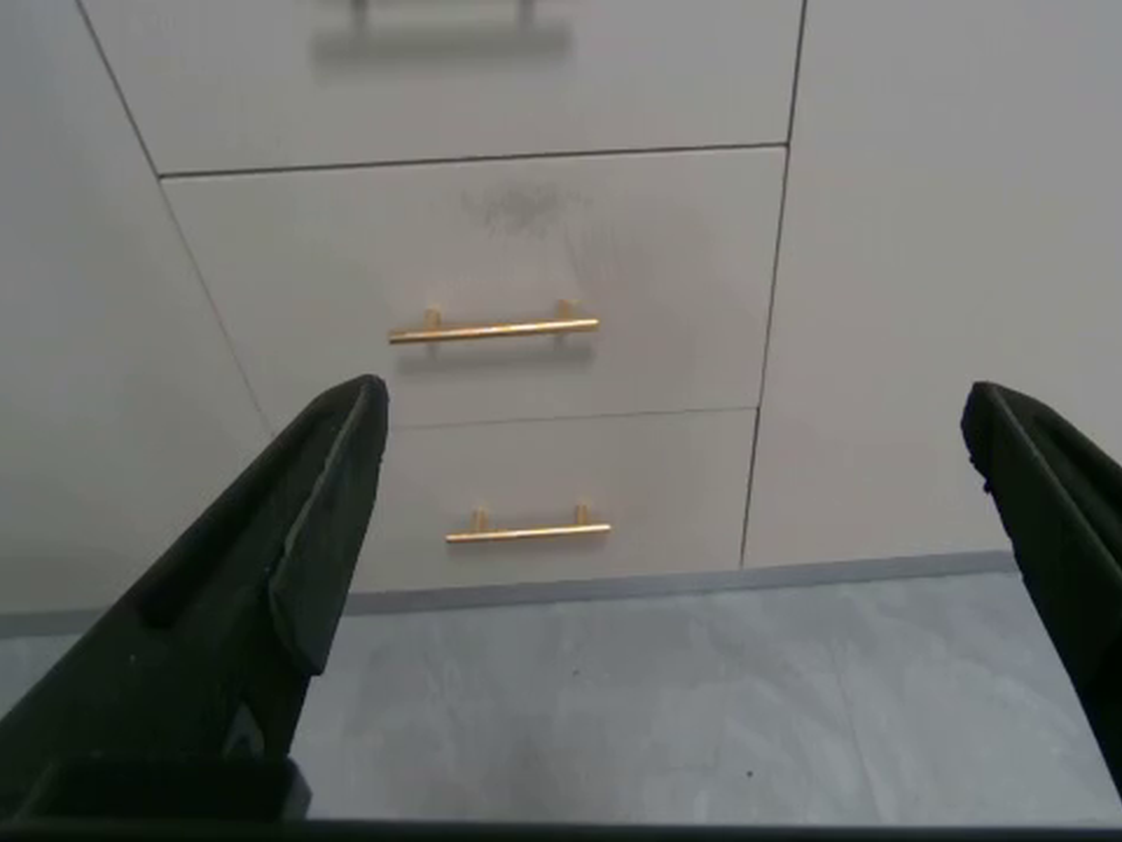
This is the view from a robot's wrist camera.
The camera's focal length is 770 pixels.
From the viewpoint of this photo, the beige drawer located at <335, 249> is 544 millimeters away.
